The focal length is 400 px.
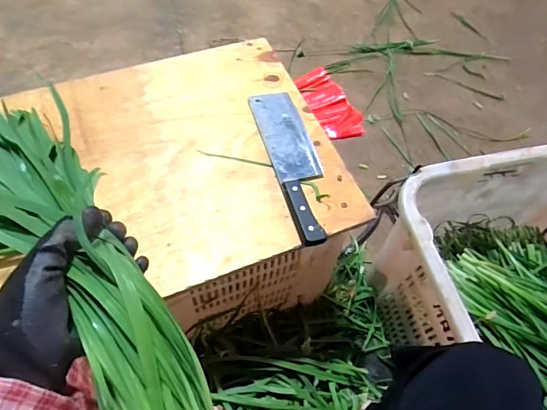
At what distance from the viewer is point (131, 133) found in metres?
0.609

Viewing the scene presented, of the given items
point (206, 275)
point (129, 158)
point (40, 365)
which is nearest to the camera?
point (40, 365)

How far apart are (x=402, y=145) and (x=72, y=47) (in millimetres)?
1074

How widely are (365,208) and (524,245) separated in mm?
478

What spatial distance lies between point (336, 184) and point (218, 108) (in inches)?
8.84

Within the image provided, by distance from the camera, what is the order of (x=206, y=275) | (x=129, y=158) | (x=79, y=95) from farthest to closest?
(x=79, y=95) → (x=129, y=158) → (x=206, y=275)

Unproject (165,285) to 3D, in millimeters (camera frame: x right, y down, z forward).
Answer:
(-132, 98, 493)

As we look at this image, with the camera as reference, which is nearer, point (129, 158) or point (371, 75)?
point (129, 158)

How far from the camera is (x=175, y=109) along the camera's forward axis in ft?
2.089

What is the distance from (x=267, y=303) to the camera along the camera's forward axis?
755mm

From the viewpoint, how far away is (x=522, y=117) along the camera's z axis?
3.949ft

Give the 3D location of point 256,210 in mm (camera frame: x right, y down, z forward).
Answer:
(-22, 8, 545)

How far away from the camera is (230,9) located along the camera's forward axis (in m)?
1.405

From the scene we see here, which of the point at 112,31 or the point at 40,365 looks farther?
the point at 112,31

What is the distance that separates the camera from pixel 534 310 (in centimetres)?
66.9

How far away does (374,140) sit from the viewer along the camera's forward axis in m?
1.141

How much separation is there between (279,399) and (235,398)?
7.0 centimetres

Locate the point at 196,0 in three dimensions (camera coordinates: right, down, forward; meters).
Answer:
(-0.267, -0.710, 1.407)

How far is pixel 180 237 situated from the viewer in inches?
20.71

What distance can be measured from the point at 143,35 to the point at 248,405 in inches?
46.02

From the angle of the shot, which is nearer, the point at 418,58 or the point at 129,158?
the point at 129,158

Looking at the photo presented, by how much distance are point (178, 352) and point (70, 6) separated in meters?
1.454

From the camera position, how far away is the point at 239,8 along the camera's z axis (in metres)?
1.403
